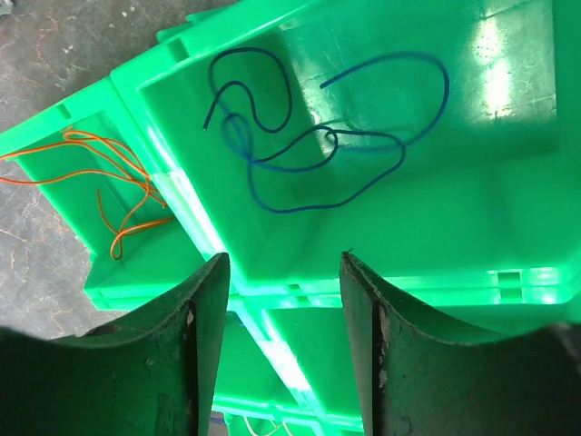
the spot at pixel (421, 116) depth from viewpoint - 7 inches
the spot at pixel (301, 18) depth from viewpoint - 7 inches
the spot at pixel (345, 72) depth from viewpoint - 7 inches
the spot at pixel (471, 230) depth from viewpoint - 6 inches
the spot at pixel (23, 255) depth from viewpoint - 17 inches
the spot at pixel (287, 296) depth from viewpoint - 7 inches
